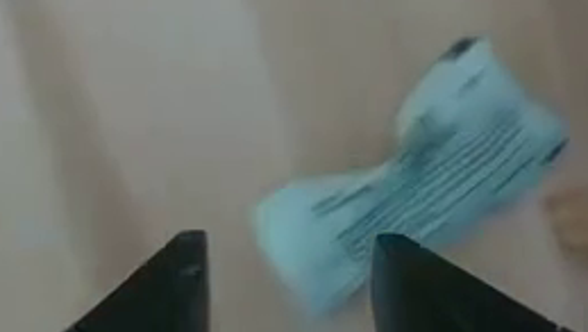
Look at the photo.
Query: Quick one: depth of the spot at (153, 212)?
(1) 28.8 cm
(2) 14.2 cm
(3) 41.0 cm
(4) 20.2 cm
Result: (2) 14.2 cm
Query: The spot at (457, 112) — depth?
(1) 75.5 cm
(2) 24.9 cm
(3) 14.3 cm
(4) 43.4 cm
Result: (3) 14.3 cm
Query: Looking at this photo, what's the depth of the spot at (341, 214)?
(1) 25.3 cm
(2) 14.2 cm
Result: (2) 14.2 cm
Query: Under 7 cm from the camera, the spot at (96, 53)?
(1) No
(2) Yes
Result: (1) No
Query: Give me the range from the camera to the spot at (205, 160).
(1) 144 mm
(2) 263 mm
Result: (1) 144 mm
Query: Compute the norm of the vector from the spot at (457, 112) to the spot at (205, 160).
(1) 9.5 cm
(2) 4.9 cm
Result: (2) 4.9 cm
